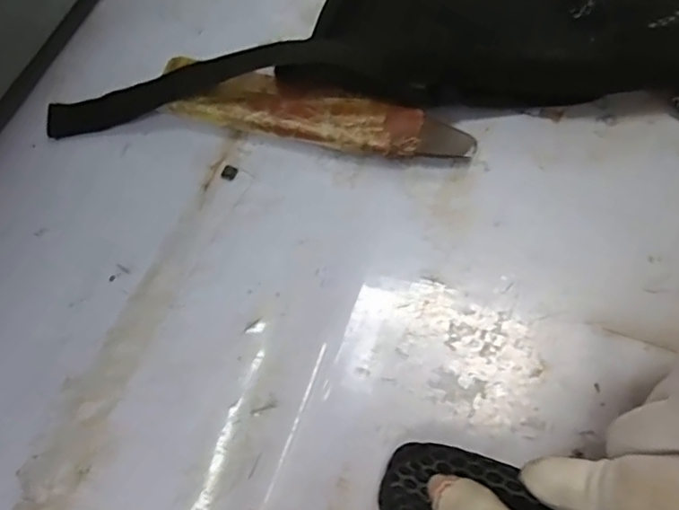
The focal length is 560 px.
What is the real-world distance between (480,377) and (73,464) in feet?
0.657

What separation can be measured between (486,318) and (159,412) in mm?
171

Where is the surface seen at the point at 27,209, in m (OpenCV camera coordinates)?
(-0.175, -0.025, 0.322)

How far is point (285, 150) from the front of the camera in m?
0.333

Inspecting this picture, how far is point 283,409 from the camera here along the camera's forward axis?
27.7 centimetres

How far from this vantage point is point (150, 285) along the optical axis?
30.6cm

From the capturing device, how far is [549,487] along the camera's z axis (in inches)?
8.52

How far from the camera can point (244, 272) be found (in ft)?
1.002

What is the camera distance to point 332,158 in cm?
32.8

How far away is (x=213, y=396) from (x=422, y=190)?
0.516 feet

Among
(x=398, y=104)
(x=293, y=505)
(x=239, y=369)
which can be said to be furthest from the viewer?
(x=398, y=104)

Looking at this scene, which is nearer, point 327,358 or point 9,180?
point 327,358

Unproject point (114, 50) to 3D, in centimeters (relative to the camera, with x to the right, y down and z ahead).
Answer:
(-14.5, -13.2, 36.9)

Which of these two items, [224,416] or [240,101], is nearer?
[224,416]

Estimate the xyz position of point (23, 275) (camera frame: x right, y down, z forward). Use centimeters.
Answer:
(-16.9, 1.1, 30.8)

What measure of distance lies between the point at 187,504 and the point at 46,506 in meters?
0.066

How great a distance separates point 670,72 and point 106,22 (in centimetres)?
34.8

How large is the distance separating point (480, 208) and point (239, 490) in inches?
7.49

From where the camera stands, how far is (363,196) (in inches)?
12.55

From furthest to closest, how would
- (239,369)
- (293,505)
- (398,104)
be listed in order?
(398,104) > (239,369) > (293,505)

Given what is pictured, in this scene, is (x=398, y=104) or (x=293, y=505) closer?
(x=293, y=505)

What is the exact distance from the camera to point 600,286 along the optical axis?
11.46 inches

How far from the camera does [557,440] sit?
0.871 ft
